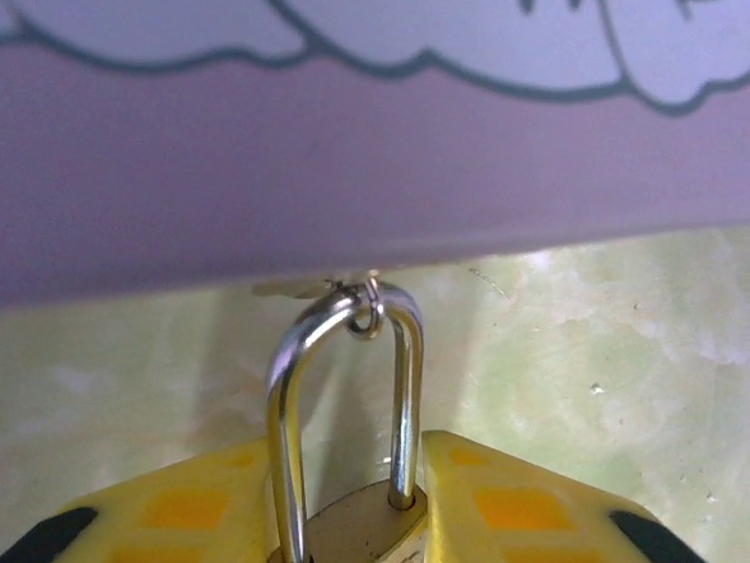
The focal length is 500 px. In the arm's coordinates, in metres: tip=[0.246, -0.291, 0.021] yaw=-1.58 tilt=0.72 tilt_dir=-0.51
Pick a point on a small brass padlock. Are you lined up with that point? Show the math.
Small brass padlock: pixel (369, 533)
Spot straight below the gripper: (333, 420)
Offset right in the image ≈ -0.001 m
Offset up in the image ≈ -0.015 m
Image right, in the arm's axes = (cos(yaw), sin(yaw)) = (cos(-1.58), sin(-1.58)) = (-0.009, -1.000)
Image up, in the arm's axes = (-sin(yaw), cos(yaw)) = (1.000, -0.009)
Move = offset right × image right + offset up × image up = -0.001 × (-0.009, -1.000) + (-0.015) × (1.000, -0.009) = (-0.015, 0.001) m
New position = tip + move = (0.246, -0.291) + (-0.015, 0.001) = (0.231, -0.290) m
Length of the move = √((-0.015)² + 0.001²) = 0.015 m
Lined up (within 0.02 m)? 0.015 < 0.02, so yes
